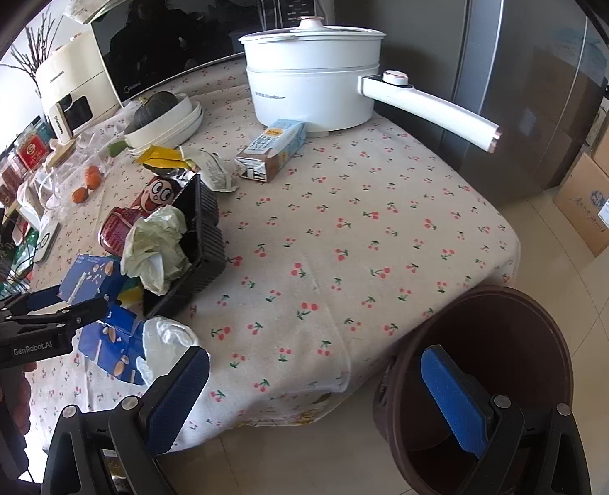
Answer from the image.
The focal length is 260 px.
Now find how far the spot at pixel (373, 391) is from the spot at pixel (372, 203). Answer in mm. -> 366 mm
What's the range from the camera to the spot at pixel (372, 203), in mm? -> 284 mm
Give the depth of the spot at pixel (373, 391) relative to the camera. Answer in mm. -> 430 mm
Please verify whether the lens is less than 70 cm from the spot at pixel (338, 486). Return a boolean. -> true
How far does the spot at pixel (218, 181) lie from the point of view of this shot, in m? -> 0.286 m
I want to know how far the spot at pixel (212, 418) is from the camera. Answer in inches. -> 6.8 in
